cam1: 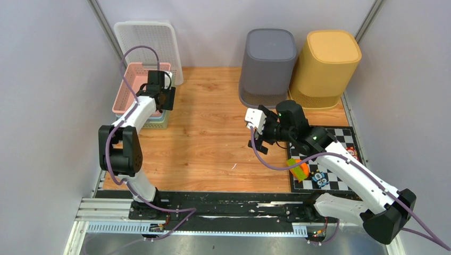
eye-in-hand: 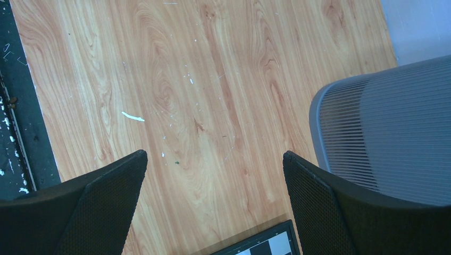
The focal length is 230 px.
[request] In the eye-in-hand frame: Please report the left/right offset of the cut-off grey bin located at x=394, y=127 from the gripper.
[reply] 23.7 centimeters to the right
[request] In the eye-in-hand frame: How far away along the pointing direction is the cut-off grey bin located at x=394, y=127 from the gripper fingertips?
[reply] approximately 11.8 centimeters
